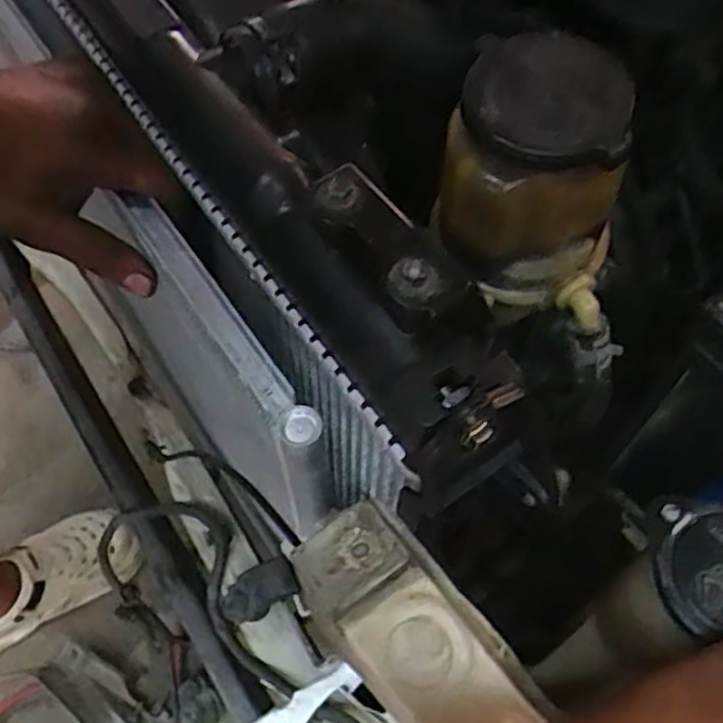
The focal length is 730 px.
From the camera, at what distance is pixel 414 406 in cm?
27.9

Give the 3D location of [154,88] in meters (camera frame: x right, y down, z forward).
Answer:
(-0.110, -0.146, 0.389)

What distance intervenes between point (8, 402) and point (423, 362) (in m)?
1.15

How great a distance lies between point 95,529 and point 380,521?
897 millimetres

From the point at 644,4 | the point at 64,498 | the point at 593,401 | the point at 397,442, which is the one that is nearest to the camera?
the point at 397,442

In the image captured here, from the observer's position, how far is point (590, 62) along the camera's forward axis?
29.6cm

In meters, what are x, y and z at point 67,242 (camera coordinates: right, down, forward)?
(-0.158, -0.064, 0.392)

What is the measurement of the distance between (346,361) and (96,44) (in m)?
0.25

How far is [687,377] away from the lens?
34.6 cm

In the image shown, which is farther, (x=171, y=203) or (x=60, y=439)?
(x=60, y=439)

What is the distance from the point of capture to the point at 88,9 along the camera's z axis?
40.0 cm

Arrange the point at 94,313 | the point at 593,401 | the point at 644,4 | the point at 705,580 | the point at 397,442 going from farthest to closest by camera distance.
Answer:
the point at 94,313 → the point at 644,4 → the point at 593,401 → the point at 397,442 → the point at 705,580

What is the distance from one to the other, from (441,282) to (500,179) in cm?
5.9

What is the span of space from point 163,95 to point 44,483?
958 millimetres

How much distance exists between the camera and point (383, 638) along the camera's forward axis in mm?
274

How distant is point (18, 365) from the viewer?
1.27 meters

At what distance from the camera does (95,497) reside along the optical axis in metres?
1.18

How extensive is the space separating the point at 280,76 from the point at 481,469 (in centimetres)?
21.5

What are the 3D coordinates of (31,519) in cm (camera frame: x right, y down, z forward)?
(-52.6, 25.1, 116.0)

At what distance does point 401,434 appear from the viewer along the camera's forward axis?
294 millimetres

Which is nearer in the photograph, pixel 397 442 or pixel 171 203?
pixel 397 442

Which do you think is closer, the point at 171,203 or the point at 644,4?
the point at 171,203

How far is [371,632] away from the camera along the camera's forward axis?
0.28m
